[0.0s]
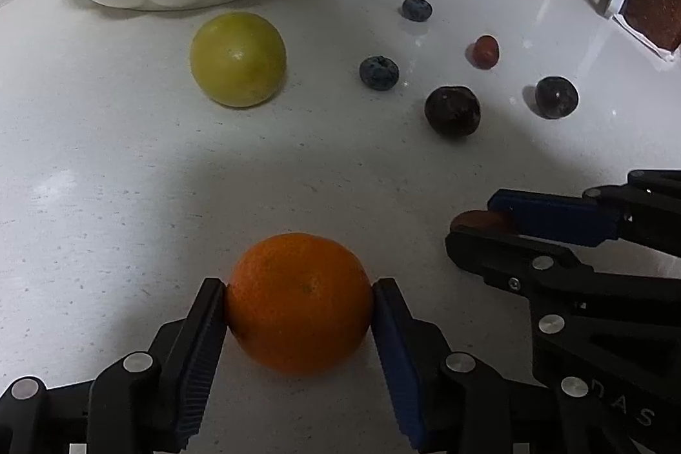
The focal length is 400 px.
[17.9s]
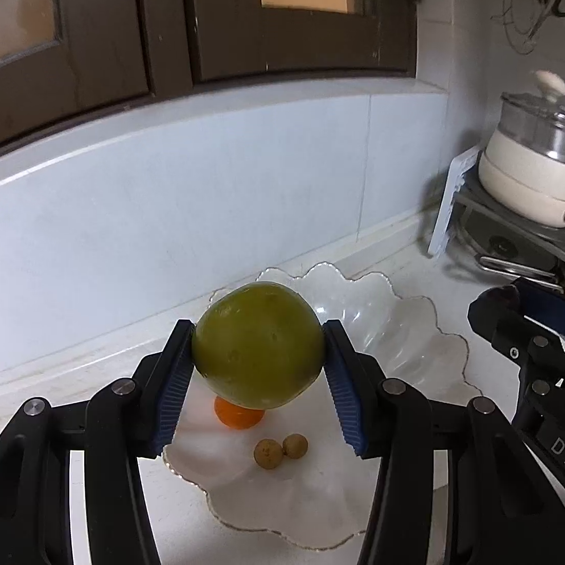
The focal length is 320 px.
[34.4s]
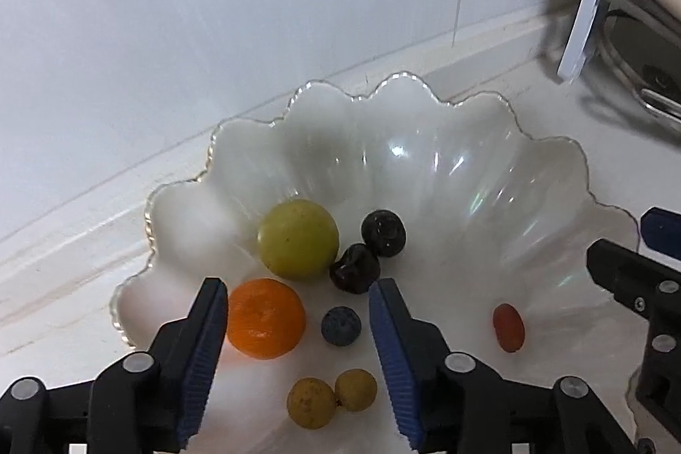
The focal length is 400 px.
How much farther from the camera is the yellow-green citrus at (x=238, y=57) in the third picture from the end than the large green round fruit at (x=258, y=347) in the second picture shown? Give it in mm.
83 mm.

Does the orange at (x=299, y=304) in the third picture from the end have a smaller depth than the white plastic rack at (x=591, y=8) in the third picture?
Yes.

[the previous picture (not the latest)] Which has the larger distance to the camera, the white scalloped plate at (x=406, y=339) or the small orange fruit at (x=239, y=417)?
The white scalloped plate.

